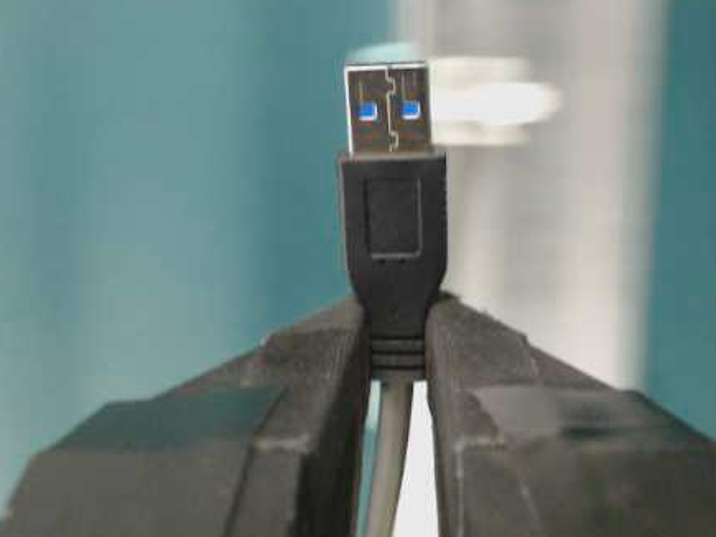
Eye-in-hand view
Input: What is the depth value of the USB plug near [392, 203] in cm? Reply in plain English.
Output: 14.1cm or so.
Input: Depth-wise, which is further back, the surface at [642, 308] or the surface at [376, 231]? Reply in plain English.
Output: The farther one is the surface at [642, 308].
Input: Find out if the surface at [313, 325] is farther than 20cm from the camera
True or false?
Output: False.
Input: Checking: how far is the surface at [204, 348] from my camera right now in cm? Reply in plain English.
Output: Looks like 29.7cm.
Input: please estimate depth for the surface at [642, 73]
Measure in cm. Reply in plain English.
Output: 29.2cm, roughly.
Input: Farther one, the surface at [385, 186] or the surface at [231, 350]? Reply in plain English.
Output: The surface at [231, 350] is further.
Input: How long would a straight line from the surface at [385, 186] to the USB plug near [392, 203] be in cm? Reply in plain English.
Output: Around 0.2cm.
